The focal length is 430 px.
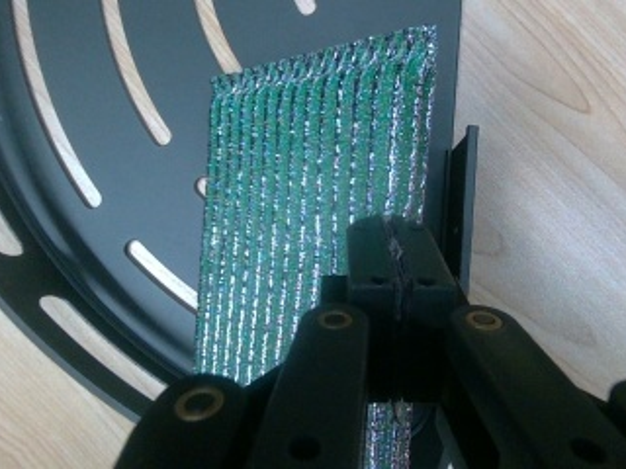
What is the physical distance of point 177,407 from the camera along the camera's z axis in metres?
0.058

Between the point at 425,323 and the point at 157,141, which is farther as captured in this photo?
the point at 157,141

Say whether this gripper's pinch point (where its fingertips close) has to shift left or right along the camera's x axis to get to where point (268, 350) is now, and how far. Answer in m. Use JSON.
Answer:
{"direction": "left", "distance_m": 0.031}

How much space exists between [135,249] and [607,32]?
21.1 centimetres

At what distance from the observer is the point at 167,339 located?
0.181 metres

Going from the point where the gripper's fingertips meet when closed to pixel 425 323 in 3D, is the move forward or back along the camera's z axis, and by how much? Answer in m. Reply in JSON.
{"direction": "back", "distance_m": 0.034}

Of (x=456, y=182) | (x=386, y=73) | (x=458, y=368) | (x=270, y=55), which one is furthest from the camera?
(x=270, y=55)

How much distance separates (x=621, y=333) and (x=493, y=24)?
0.133m

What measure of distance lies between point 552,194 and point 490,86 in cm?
5.0

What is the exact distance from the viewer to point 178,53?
183 mm

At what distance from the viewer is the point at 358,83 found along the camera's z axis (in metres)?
0.117

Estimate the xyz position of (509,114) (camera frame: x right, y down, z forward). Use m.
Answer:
(0.078, -0.048, 0.164)

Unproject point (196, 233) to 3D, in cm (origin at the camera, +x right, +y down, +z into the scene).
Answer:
(-4.8, 0.0, 18.1)

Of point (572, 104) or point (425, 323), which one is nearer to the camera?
point (425, 323)

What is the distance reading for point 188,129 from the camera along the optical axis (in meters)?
0.182

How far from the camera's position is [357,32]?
172mm

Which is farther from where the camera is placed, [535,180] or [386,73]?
[535,180]

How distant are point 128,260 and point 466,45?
0.165 metres

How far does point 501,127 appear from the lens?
165 mm

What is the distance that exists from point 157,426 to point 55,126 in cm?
17.8

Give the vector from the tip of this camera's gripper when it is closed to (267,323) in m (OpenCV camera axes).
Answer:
(-0.032, 0.023, 0.032)

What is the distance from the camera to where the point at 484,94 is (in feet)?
0.543

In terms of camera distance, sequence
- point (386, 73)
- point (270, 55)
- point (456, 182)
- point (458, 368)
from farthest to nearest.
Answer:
point (270, 55) → point (456, 182) → point (386, 73) → point (458, 368)

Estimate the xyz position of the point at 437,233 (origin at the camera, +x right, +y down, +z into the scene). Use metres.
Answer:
(0.049, 0.000, 0.166)

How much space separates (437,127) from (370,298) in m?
0.111

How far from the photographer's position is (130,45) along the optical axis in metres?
0.185

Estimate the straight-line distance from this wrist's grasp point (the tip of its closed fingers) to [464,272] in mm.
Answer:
42
